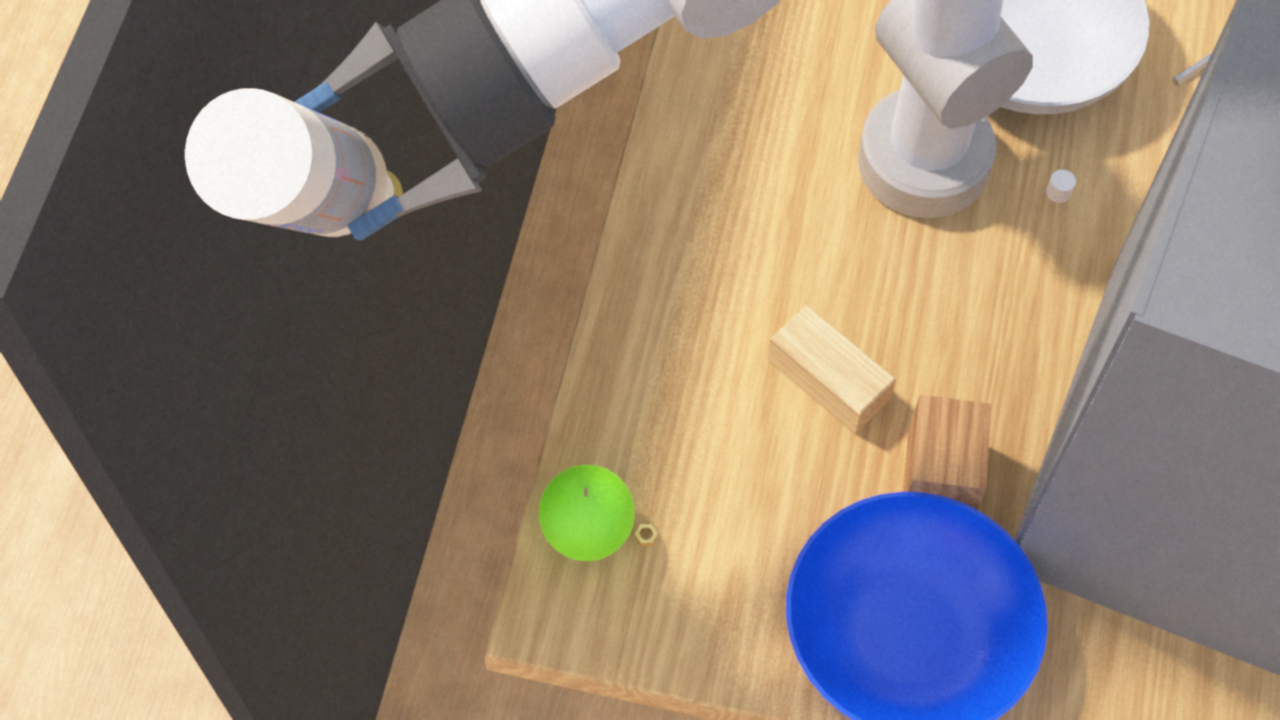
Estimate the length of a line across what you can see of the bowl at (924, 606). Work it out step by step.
Actual size ≈ 16.1 cm
Edges: (786, 606), (1045, 606)
Size in pixels = 1045 − 786 = 259 px
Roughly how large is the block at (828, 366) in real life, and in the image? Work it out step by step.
Actual size ≈ 8.5 cm
Edges: (782, 327), (879, 409)
Size in pixels = √((879 − 782)² + (409 − 327)²) = 127 px
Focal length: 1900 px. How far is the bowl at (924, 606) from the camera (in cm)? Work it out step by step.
Depth = focal length × actual size ÷ size in pixels = 1900 × 16.1 ÷ 259 = 118.1 cm
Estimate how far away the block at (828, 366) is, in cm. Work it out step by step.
Depth = focal length × actual size ÷ size in pixels = 1900 × 8.5 ÷ 127 = 127.2 cm
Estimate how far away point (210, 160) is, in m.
0.88
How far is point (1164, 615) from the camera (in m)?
1.20
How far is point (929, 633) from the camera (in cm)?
120.6
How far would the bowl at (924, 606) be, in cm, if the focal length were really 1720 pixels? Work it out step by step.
Depth = focal length × actual size ÷ size in pixels = 1720 × 16.1 ÷ 259 = 106.9 cm
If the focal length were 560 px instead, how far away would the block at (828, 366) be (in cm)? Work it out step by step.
Depth = focal length × actual size ÷ size in pixels = 560 × 8.5 ÷ 127 = 37.5 cm
